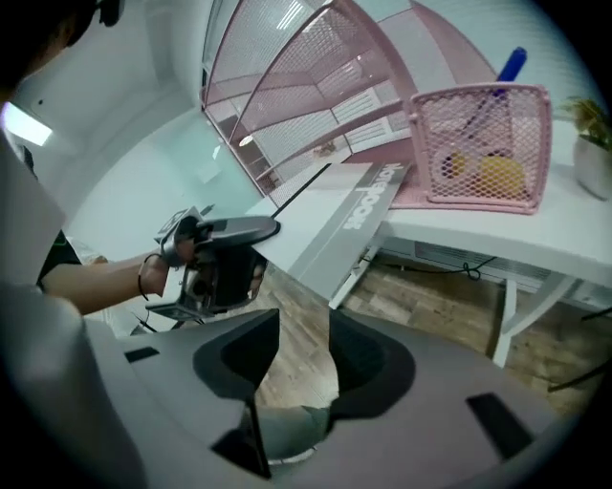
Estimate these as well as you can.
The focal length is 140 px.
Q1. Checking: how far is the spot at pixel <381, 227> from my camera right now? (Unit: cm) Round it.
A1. About 11 centimeters from the camera.

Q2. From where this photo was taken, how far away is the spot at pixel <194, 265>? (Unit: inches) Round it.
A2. The spot at pixel <194, 265> sits about 6 inches away.

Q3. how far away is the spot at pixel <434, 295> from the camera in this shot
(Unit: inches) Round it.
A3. 24 inches, roughly.

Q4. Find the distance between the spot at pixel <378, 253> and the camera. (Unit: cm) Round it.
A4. I'd say 103 centimeters.

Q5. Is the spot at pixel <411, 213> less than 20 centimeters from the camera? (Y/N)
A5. Y

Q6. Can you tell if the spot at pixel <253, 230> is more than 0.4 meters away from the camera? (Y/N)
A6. N

